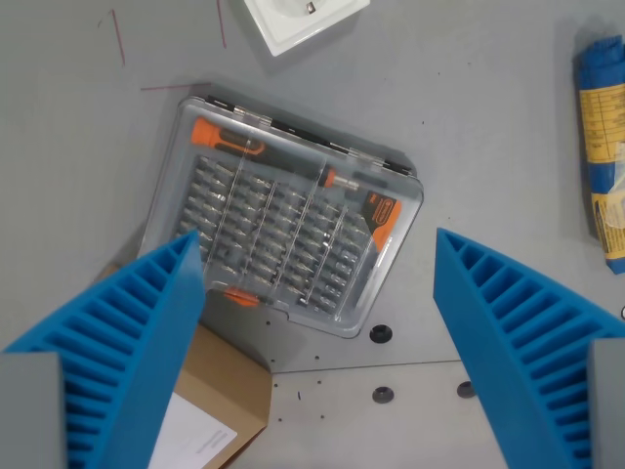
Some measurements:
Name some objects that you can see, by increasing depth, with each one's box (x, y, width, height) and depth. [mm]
blue plastic roll: [578, 36, 47, 238]; 365 mm
clear plastic screwdriver case: [141, 98, 282, 239]; 410 mm
brown cardboard box: [175, 325, 96, 144]; 425 mm

